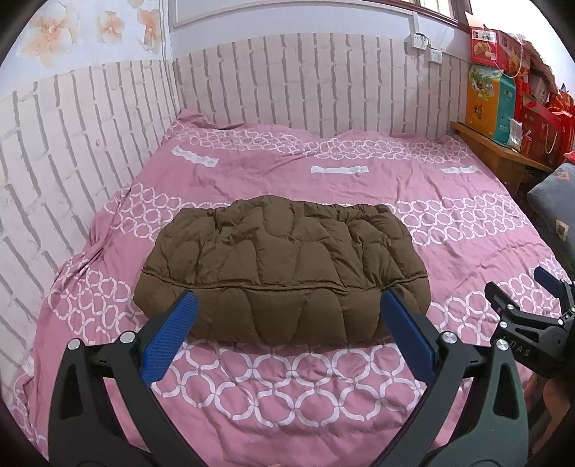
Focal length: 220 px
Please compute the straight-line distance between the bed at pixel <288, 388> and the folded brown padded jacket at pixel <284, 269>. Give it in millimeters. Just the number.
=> 173
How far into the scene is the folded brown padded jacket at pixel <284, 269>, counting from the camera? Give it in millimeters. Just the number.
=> 289
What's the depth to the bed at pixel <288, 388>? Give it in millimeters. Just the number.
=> 254
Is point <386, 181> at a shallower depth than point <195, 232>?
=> No.
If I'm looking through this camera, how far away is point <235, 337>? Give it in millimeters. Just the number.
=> 280
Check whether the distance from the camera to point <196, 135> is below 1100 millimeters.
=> Yes.
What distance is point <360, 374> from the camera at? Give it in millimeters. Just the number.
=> 252
